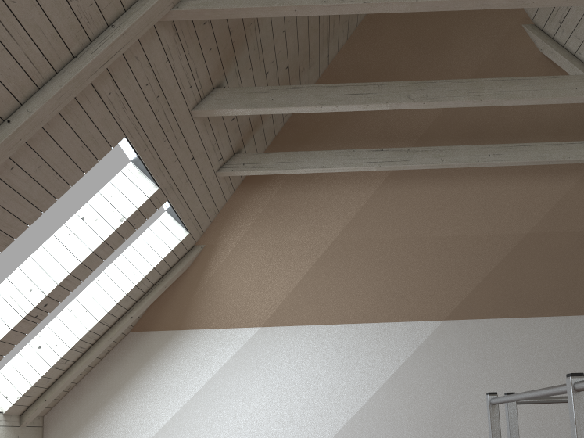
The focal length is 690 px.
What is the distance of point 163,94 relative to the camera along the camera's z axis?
2.36 metres

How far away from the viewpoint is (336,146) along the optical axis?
3.43 m

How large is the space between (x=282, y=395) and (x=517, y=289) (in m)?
1.40

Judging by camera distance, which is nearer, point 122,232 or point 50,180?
point 50,180

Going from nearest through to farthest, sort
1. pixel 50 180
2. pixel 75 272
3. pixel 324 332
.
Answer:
pixel 50 180, pixel 75 272, pixel 324 332

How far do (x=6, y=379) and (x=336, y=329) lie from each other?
5.52 ft

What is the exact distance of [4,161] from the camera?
6.19ft

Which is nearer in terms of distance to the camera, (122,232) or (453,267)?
(122,232)

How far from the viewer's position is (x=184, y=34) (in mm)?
2216

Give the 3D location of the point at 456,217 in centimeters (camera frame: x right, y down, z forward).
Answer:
(84, -1, 353)

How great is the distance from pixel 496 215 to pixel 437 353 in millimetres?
802

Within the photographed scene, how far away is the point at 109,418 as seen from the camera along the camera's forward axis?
3.64m

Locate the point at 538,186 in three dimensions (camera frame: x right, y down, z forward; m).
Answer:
(1.24, -0.16, 3.47)

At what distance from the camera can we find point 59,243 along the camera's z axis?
2766mm

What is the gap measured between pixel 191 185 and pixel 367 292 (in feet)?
3.84

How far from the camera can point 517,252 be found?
3.59 metres

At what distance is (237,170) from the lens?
10.3ft

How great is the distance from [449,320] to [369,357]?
1.60 feet

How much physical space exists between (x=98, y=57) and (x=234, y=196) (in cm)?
166

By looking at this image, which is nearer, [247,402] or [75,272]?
[75,272]

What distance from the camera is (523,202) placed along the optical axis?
3501 millimetres

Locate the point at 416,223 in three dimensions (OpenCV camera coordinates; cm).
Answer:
(64, 2, 355)

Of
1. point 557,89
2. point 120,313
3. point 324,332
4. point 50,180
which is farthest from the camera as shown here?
point 324,332
